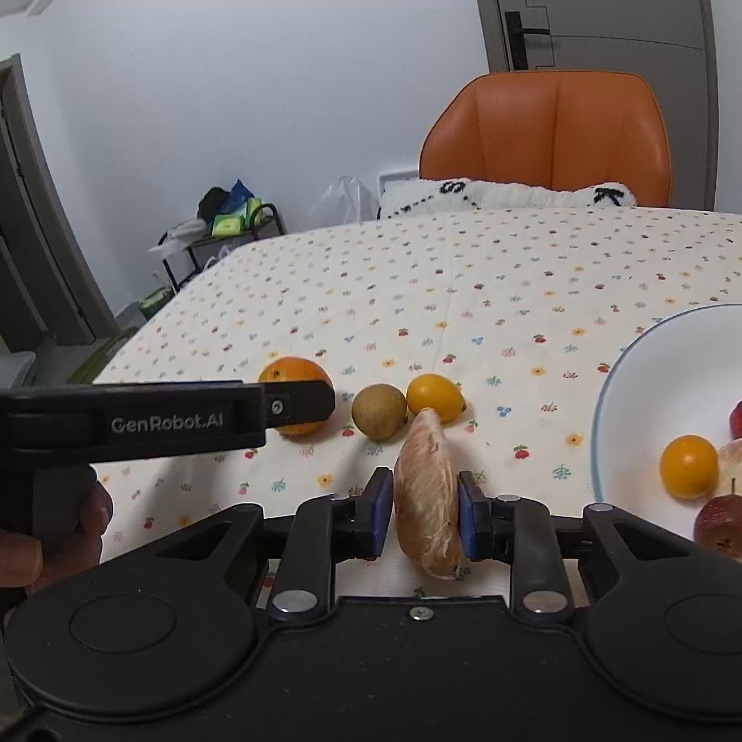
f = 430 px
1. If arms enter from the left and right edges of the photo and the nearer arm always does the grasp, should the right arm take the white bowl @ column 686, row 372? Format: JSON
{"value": "yes"}
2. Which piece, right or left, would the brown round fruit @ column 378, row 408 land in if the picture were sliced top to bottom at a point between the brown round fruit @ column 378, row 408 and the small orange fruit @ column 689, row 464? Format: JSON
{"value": "left"}
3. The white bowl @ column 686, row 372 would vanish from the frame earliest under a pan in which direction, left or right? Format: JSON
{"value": "left"}
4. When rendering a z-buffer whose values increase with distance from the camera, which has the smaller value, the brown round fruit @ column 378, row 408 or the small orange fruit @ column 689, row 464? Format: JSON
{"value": "the small orange fruit"}
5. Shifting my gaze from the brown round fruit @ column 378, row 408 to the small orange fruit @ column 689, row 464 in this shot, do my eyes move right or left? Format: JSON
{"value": "right"}
